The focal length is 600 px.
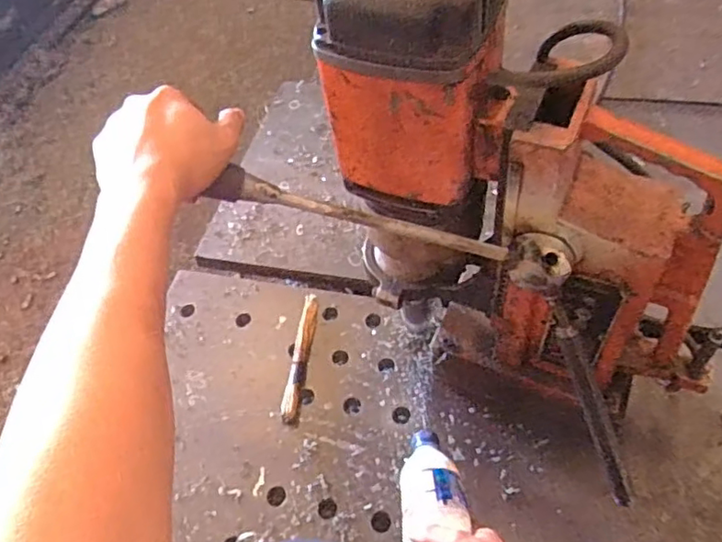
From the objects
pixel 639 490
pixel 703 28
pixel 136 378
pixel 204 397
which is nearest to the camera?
pixel 136 378

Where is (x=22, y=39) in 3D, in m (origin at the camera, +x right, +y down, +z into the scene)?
(-1.420, -0.969, 2.452)

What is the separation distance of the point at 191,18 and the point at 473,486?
7.519ft

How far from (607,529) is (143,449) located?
63.3 cm

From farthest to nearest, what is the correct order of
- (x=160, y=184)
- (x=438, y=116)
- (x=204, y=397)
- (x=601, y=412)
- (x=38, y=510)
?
(x=204, y=397) > (x=601, y=412) > (x=438, y=116) > (x=160, y=184) > (x=38, y=510)

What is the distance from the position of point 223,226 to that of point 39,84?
188.1 cm

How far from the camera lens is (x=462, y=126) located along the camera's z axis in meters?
0.482

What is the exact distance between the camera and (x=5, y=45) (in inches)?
94.30

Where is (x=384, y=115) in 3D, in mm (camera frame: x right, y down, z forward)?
(19, -128, 490)

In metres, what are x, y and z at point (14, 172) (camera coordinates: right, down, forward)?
(-1.298, -0.370, 2.210)

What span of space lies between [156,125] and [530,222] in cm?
32.4

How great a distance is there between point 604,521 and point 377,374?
33.2 centimetres

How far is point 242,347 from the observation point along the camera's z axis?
0.916 m

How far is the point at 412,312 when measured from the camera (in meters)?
0.827

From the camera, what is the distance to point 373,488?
30.78 inches

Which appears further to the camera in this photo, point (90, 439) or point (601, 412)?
point (601, 412)

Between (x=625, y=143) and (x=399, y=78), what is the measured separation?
0.197 metres

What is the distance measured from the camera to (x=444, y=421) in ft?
2.702

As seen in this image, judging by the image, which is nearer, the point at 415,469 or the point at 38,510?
the point at 38,510

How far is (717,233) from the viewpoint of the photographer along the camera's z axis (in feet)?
1.686

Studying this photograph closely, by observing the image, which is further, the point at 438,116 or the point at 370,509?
the point at 370,509

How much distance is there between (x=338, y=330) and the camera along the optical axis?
2.994 feet

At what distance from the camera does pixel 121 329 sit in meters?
0.299
